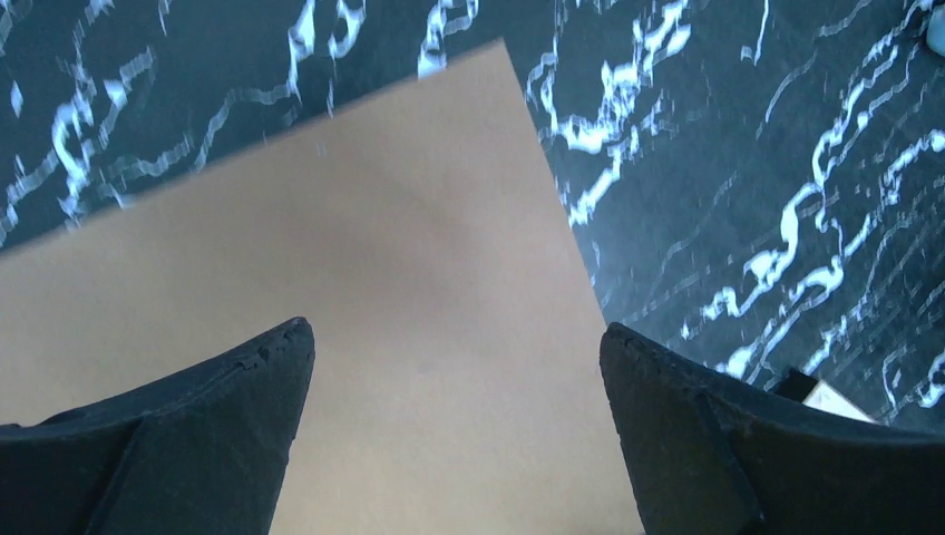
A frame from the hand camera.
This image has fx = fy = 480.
Distance from the fingertips to the brown board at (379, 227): 109 mm.
